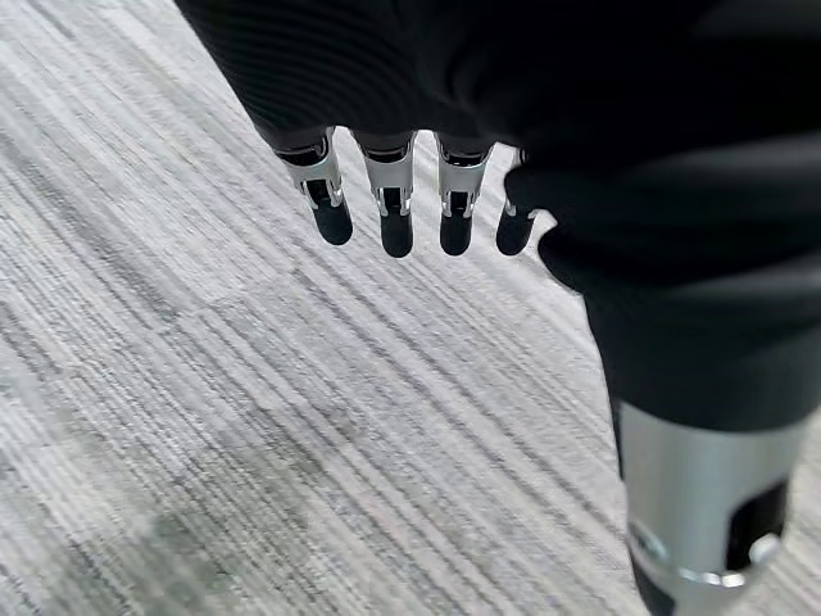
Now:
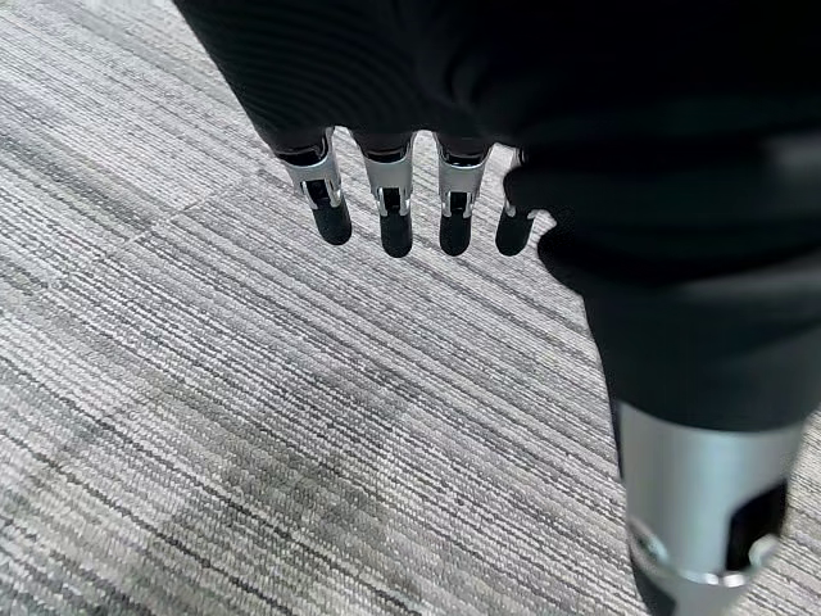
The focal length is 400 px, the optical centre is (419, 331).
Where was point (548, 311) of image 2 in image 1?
[538, 462]
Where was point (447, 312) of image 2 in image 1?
[437, 450]
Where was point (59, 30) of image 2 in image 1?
[146, 100]
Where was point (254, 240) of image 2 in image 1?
[270, 345]
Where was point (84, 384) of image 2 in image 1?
[65, 489]
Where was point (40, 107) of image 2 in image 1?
[108, 177]
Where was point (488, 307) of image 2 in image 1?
[479, 450]
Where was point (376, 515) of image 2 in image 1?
out of view
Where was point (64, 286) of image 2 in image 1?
[77, 374]
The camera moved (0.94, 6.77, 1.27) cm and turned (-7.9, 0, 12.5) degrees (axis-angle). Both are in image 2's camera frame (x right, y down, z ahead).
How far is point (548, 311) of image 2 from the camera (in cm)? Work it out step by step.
Match in image 1: (538, 462)
Lens distortion: small
Without the rotation = (538, 462) rotated by (7.9, 0, -12.5) degrees = (553, 376)
Disparity in y = 376 - 311 = 65 px
Pixels from centre = 376 - 331 = 45 px
Depth = (focal length * move down - pixels from centre * move ahead) / disparity = (400 * 6.77 - 45 * 1.27) / 65 = (2708 - 57.15) / 65 = 2650.85 / 65 = 40.8 cm
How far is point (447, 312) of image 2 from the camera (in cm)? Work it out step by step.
Match in image 1: (437, 450)
Lens distortion: small
Without the rotation = (437, 450) rotated by (7.9, 0, -12.5) degrees = (455, 386)
Disparity in y = 386 - 312 = 74 px
Pixels from centre = 386 - 331 = 55 px
Depth = (focal length * move down - pixels from centre * move ahead) / disparity = (400 * 6.77 - 55 * 1.27) / 74 = (2708 - 69.85) / 74 = 2638.15 / 74 = 35.7 cm
